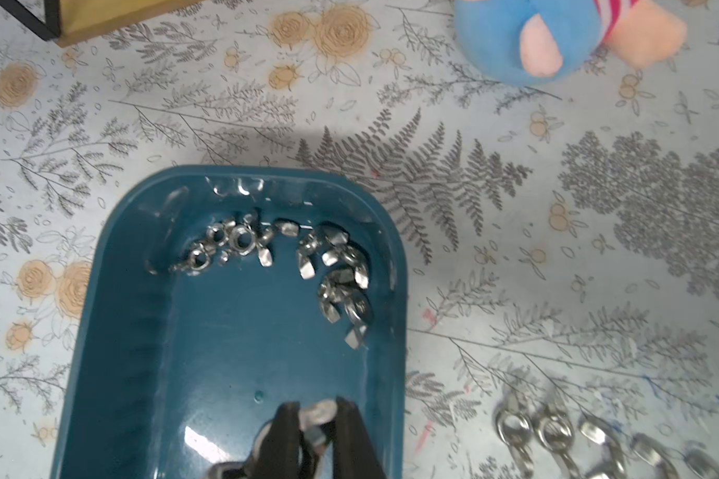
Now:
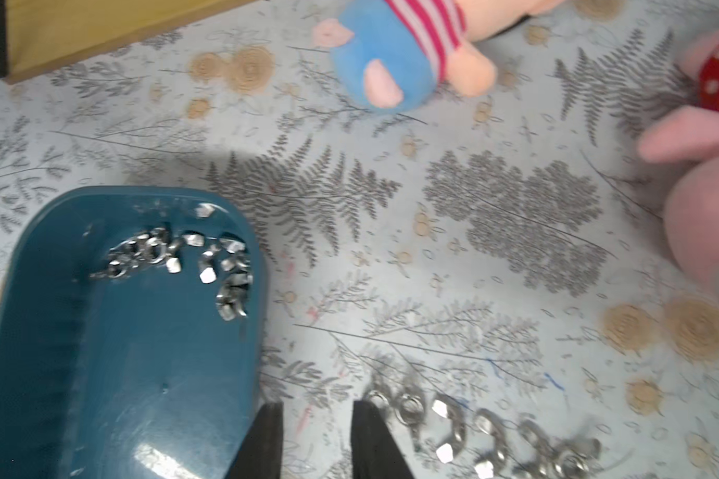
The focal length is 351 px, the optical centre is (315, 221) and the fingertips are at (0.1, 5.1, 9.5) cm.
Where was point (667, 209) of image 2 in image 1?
out of view
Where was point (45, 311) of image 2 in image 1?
[127, 307]
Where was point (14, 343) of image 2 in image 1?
[100, 345]
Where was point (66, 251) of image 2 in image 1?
[149, 239]
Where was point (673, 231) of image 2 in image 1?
out of view
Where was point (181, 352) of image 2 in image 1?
[279, 356]
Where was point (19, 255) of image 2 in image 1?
[106, 243]
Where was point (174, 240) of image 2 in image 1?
[266, 229]
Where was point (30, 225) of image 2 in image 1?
[116, 208]
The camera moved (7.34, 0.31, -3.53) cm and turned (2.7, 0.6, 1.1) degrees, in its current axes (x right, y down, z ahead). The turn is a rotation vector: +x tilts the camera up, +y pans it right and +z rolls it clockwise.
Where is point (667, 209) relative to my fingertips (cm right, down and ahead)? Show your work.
Match in image 1: out of view, so can't triangulate
Estimated depth ≈ 21.1 cm
Right of the camera = (x - centre x) · depth / focal length = (667 - 315) · 21.1 / 351 = 21.2 cm
Down from the camera = (y - centre y) · depth / focal length = (209 - 221) · 21.1 / 351 = -0.7 cm
From the fingertips = (right, down, depth) - fingertips = (21.2, -0.7, 21.1) - (0.1, 5.1, 9.5) = (21.1, -5.8, 11.6) cm
Between the fingers? no
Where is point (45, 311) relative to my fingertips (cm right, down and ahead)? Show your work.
Match in image 1: (127, 307)
Lens distortion: small
Corrected for the turn = (127, 307) rotated by (-2.7, -0.6, -1.1) degrees = (122, 329)
Parallax in x = 122 - 45 = 77 px
Pixels from centre = 122 - 315 = -193 px
Depth = (focal length · move right - pixels from centre · move ahead) / parallax = (351 · 7.34 - (-193) · (-3.53)) / 77 = (2576.34 - 681.29) / 77 = 1895.05 / 77 = 24.6 cm
Right of the camera ≈ -19.0 cm
Down from the camera ≈ 5.9 cm
From the fingertips = (right, down, depth) - fingertips = (-19.0, 5.9, 24.6) - (0.1, 5.1, 9.5) = (-19.1, 0.8, 15.1) cm
Between the fingers? no
